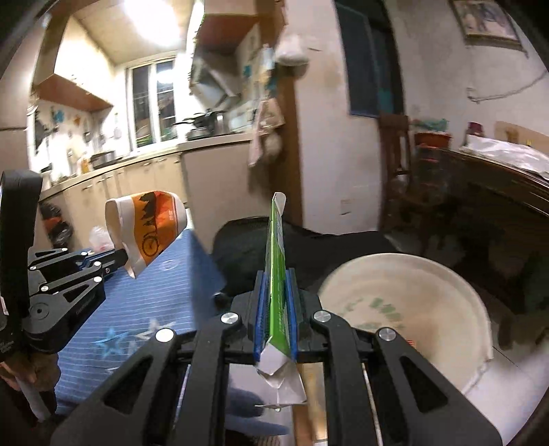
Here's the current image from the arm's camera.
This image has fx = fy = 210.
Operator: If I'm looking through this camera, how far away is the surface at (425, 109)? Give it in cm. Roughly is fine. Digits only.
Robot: 118
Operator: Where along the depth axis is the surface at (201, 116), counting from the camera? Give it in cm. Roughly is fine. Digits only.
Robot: 141
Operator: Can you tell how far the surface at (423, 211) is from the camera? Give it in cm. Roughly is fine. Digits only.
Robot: 99
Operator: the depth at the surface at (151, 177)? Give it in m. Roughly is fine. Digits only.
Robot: 2.18
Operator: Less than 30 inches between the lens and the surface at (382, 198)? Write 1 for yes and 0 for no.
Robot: 0
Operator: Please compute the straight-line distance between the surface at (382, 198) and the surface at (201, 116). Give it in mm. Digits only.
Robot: 1488
